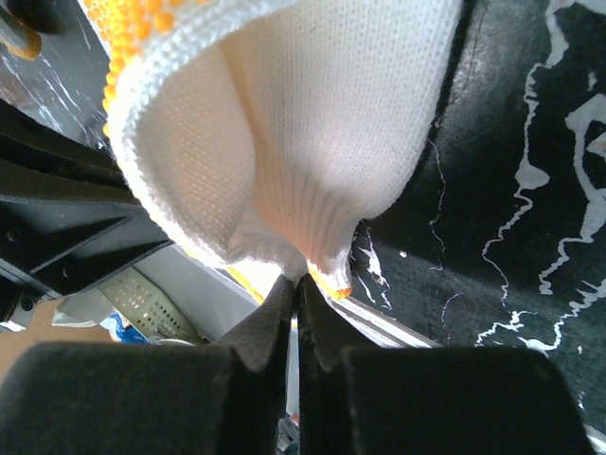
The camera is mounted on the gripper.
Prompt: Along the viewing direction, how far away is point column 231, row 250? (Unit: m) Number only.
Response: 0.127

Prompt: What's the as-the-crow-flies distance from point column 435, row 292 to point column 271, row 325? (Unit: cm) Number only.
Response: 8.0

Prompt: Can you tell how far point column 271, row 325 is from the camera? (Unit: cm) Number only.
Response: 8.8

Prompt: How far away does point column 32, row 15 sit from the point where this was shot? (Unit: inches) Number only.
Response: 9.2

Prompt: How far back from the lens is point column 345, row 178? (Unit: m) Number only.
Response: 0.123

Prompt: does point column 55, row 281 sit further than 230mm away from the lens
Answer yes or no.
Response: No.

